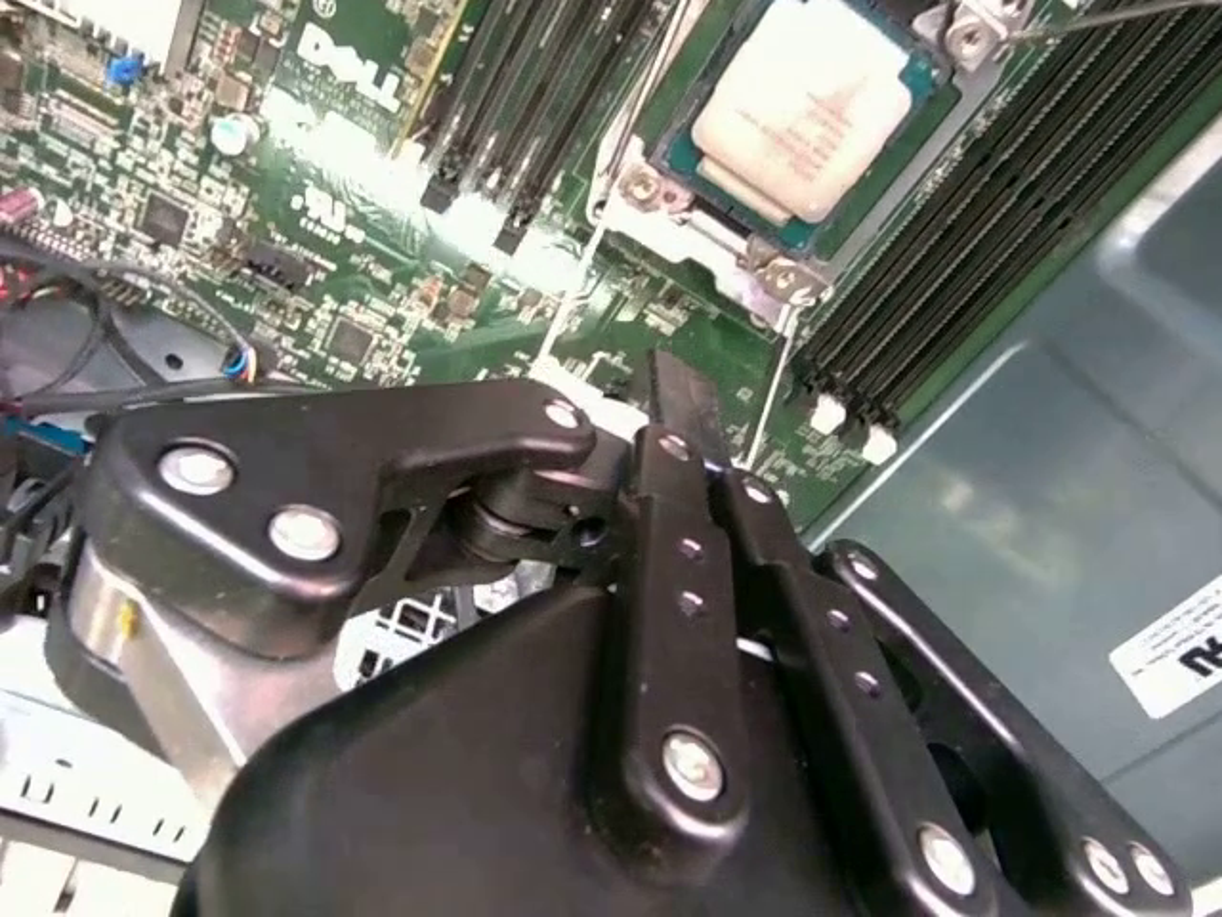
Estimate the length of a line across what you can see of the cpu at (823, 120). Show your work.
True span ≈ 4.3 cm
Endpoints: (735, 57), (875, 157)
Apparent span = √((875 − 735)² + (157 − 57)²) = 172 px
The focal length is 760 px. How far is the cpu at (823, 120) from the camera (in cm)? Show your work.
Depth = focal length × true span ÷ apparent span = 760 × 4.3 ÷ 172 = 19.0 cm
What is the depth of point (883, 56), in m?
0.178
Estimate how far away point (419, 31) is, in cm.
18.3
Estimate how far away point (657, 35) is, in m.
0.180
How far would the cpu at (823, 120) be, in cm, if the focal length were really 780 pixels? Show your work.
Depth = focal length × true span ÷ apparent span = 780 × 4.3 ÷ 172 = 19.5 cm
